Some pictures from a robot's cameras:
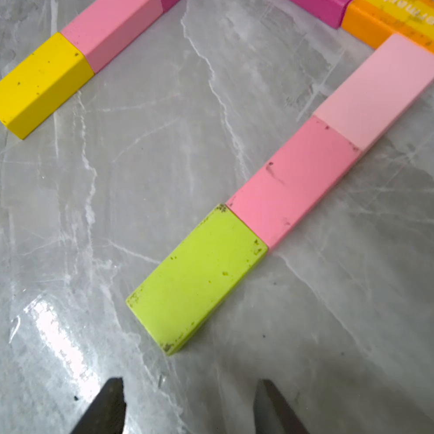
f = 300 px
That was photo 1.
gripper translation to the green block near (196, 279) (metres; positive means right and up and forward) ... +0.003, +0.011, +0.043
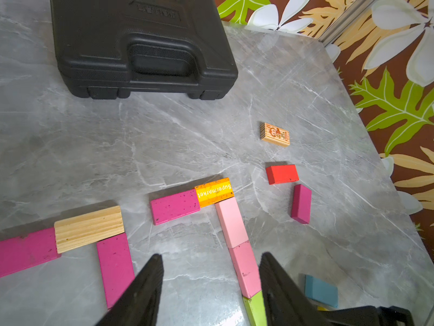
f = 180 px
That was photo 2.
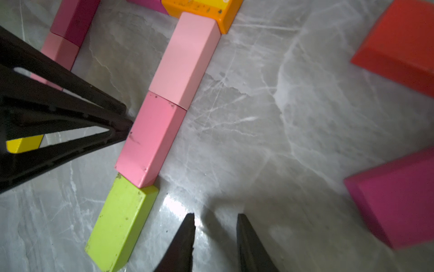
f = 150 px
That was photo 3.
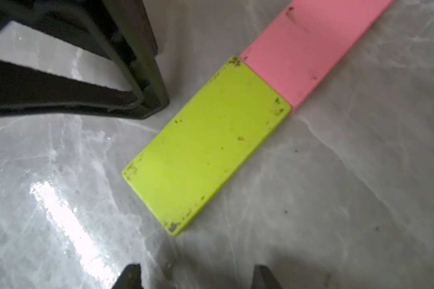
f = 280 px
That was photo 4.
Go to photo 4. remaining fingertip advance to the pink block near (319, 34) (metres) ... 0.047
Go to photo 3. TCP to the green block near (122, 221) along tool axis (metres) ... 0.008
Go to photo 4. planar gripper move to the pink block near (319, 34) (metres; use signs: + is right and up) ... +0.046, +0.068
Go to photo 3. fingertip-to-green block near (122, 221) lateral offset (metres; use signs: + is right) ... -0.066
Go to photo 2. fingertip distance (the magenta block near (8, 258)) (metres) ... 0.192
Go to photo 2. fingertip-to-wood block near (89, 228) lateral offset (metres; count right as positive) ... -0.127
